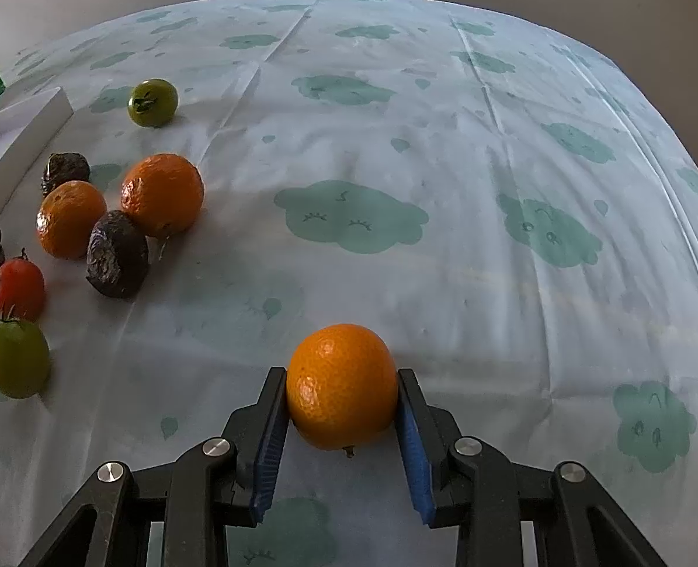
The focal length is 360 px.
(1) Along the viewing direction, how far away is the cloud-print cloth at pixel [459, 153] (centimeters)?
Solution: roughly 19.8 centimeters
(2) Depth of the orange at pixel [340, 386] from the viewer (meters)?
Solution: roughly 0.095 meters
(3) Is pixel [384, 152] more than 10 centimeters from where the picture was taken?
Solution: yep
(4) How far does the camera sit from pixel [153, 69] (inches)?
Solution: roughly 10.5 inches
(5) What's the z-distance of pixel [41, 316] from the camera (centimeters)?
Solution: roughly 13.4 centimeters
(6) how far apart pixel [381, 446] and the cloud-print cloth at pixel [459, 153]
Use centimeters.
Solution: roughly 16.7 centimeters
